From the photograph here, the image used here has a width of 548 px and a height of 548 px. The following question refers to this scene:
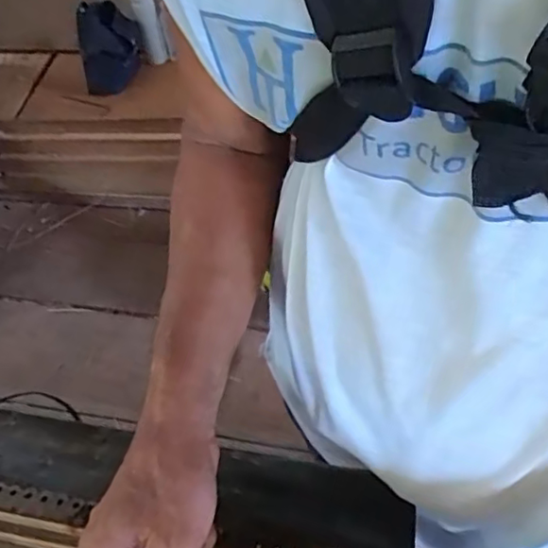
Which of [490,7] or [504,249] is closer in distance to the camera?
[490,7]

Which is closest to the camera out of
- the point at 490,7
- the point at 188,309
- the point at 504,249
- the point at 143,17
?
the point at 490,7

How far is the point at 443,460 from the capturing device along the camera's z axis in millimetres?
325

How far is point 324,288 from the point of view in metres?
0.34

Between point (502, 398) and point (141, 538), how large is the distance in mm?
205

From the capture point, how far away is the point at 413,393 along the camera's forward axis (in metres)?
0.31

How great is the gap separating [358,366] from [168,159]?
1621mm

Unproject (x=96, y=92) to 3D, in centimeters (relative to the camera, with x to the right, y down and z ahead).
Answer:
(-49.2, -50.5, 162.0)

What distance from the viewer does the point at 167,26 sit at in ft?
5.53

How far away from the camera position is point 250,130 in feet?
1.37

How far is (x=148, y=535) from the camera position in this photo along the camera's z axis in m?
0.32

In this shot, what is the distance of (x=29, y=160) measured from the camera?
181.9 cm

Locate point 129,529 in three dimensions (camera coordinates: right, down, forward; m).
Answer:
(-0.079, 0.140, 0.322)

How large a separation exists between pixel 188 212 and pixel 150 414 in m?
0.15

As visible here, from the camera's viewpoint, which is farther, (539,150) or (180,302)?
(180,302)

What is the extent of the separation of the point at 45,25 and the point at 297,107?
72.31 inches

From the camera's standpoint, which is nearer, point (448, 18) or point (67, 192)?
point (448, 18)

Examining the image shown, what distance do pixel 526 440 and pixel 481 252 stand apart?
0.364ft

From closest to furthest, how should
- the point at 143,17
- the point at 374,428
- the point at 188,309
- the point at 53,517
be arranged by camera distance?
the point at 374,428, the point at 188,309, the point at 53,517, the point at 143,17

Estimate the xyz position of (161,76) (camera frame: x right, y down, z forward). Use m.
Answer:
(-0.361, -0.633, 1.868)

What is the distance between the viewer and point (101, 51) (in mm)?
1610

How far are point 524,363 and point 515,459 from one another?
6.1cm

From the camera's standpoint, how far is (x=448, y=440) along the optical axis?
31.3cm
